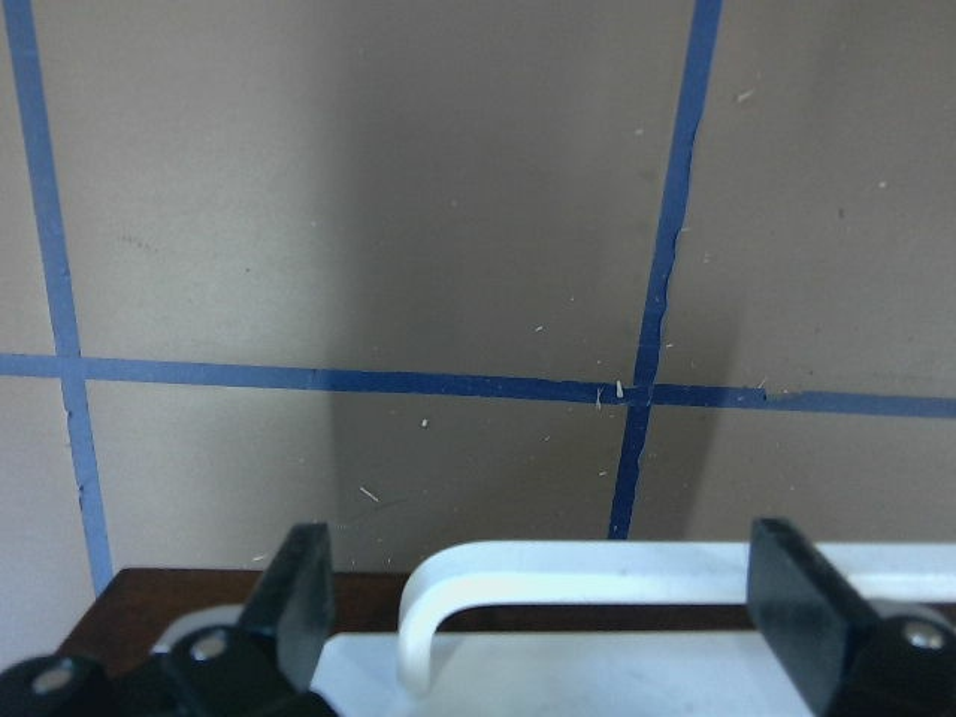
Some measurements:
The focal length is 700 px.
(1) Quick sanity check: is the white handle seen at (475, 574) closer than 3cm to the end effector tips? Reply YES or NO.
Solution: YES.
